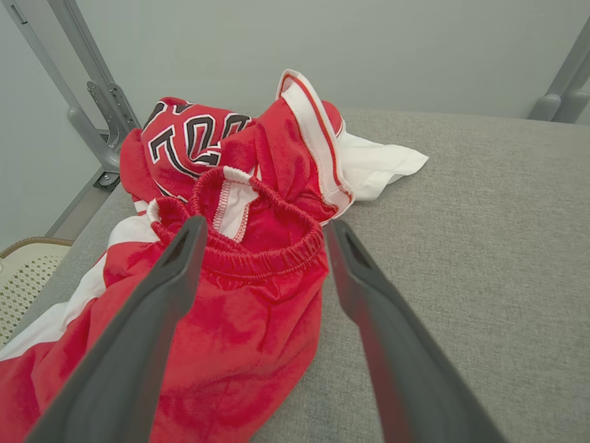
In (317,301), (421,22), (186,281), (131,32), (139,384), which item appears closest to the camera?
(139,384)

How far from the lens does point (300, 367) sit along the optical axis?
16.6cm

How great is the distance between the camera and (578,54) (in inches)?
20.23

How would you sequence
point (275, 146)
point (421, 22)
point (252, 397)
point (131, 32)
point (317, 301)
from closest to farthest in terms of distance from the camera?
point (252, 397) < point (317, 301) < point (275, 146) < point (421, 22) < point (131, 32)

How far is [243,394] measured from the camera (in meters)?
0.148

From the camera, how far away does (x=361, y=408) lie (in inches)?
6.88

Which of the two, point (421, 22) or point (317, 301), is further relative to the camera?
point (421, 22)

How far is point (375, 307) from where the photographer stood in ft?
0.247

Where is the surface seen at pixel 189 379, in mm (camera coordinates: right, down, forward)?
(-48, 72, 134)

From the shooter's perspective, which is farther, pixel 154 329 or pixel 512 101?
pixel 512 101

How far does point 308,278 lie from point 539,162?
0.246m

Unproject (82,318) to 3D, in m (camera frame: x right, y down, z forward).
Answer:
(-0.144, 0.066, 0.188)

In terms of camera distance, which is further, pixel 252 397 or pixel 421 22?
pixel 421 22

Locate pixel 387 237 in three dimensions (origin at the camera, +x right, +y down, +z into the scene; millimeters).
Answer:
(68, 12, 237)

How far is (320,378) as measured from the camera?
0.603 ft

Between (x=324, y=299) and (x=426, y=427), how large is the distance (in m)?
0.156

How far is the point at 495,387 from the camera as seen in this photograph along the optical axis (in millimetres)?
178

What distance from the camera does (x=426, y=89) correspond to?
1.963 ft

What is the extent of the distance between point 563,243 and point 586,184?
7.5 centimetres

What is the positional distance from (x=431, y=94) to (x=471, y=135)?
341mm

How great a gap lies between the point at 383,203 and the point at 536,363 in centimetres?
13.6

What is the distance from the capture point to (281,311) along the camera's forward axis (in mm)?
165

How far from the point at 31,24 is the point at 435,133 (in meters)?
0.736
